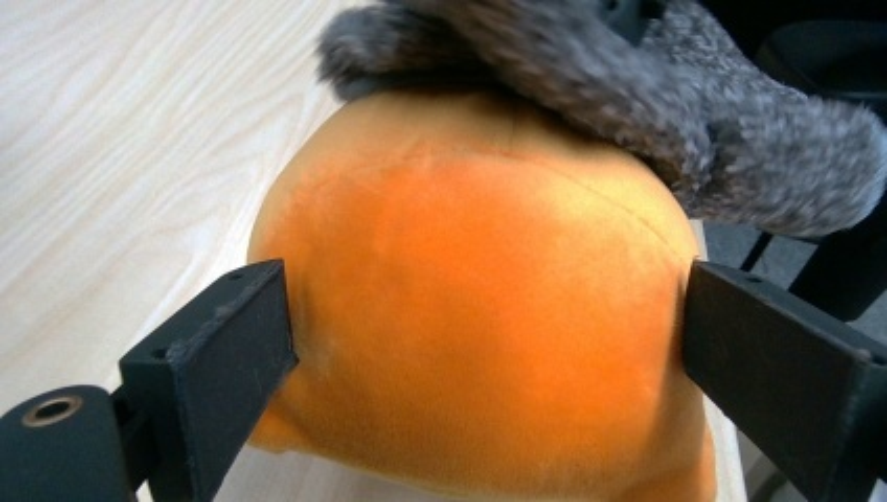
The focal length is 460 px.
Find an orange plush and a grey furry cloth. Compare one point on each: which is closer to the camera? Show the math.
Orange plush: at (482, 239), depth ~ 8.1 cm
Grey furry cloth: at (764, 155), depth ~ 12.3 cm
Compare the depths: 8.1 < 12.3
Closer to the camera: orange plush
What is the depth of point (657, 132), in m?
0.092
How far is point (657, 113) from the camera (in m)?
0.098
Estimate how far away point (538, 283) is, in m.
0.081
